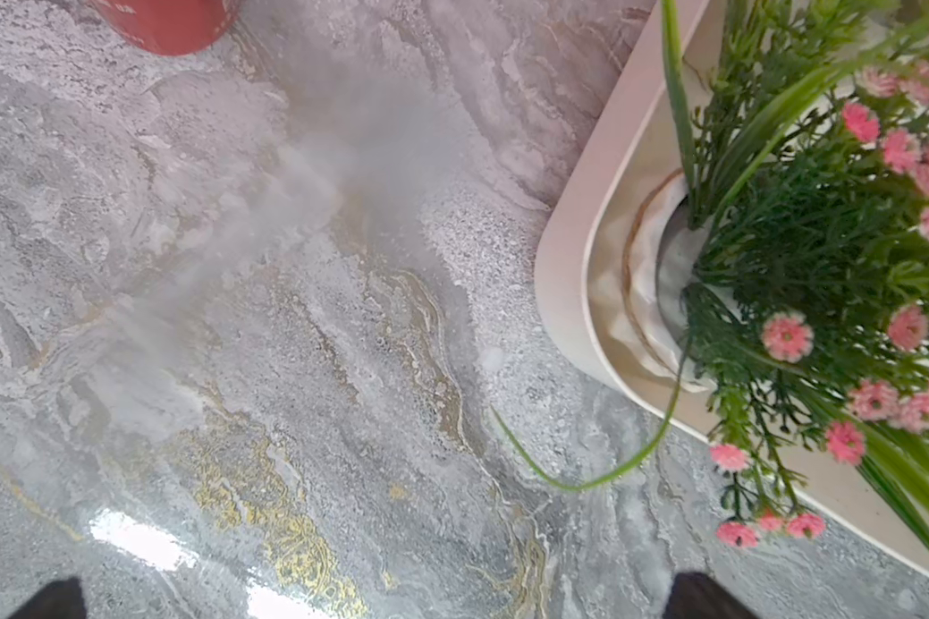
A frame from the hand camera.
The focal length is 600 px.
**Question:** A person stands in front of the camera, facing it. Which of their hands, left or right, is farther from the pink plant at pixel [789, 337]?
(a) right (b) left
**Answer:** a

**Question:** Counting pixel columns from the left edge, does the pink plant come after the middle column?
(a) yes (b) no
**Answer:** a

